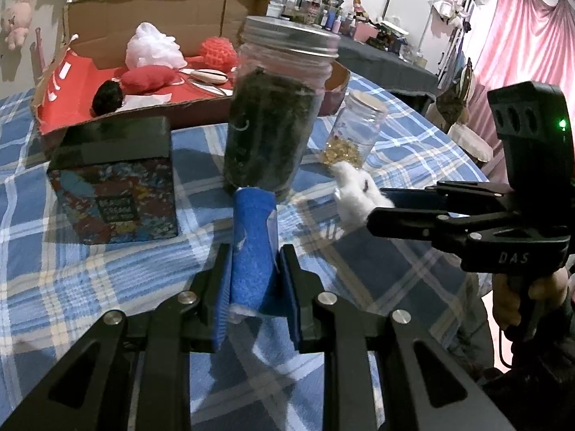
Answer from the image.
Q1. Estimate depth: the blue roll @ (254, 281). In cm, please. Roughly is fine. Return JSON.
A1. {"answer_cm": 10}

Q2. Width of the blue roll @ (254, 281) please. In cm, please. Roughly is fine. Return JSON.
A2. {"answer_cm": 2}

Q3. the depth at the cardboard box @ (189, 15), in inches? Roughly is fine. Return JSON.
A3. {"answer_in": 14}

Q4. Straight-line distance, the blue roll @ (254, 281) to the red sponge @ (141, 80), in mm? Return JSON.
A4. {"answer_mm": 271}

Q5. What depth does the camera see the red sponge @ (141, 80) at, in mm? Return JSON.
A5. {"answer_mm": 260}

